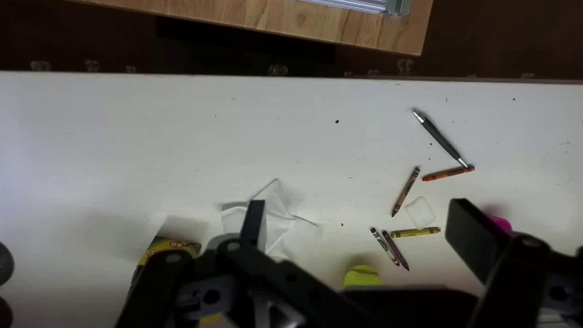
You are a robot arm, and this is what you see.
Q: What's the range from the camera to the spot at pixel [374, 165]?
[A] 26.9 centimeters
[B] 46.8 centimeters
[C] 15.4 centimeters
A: B
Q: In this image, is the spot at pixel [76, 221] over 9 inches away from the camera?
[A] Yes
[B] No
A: A
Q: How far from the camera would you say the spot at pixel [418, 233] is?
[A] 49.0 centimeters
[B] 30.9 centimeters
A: A
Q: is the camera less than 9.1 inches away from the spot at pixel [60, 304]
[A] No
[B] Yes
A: A
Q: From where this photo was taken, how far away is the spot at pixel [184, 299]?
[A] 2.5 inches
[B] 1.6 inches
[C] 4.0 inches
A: C
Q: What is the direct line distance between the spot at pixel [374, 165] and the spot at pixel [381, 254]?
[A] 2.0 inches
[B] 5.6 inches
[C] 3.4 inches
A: B
